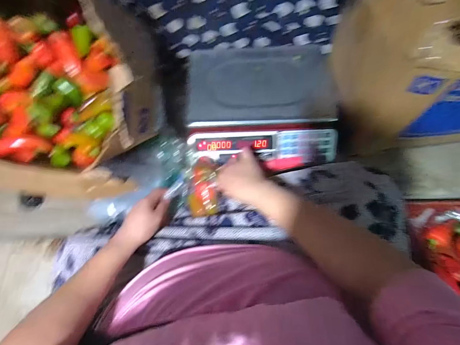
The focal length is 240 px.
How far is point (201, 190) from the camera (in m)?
0.486
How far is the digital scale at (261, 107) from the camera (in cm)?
57.6
